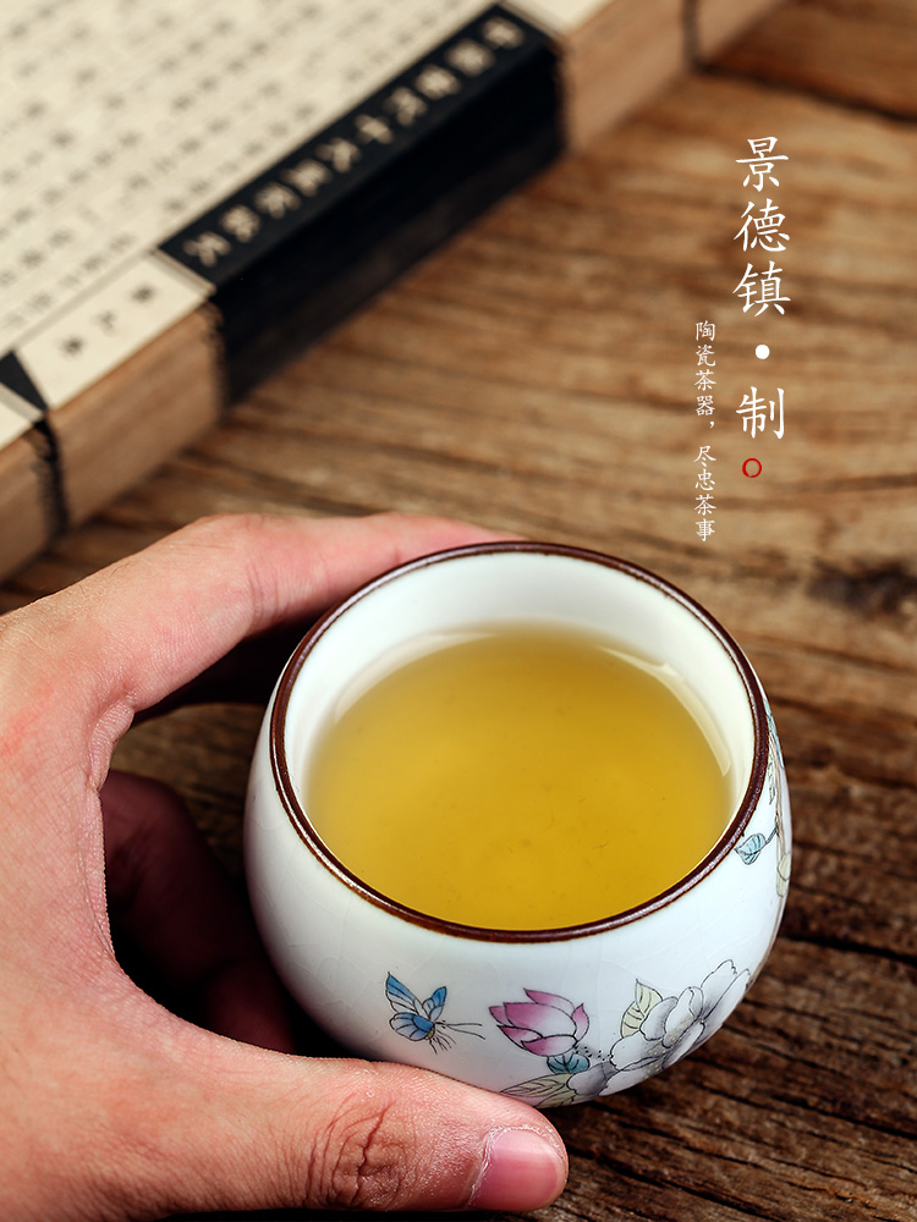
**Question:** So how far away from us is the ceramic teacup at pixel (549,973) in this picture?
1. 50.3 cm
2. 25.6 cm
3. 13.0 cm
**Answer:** 2

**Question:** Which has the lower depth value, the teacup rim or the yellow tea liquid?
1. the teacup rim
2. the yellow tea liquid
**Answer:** 1

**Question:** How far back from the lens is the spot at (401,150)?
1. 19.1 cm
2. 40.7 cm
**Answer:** 2

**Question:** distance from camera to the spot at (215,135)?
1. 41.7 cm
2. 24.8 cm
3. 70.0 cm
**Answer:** 1

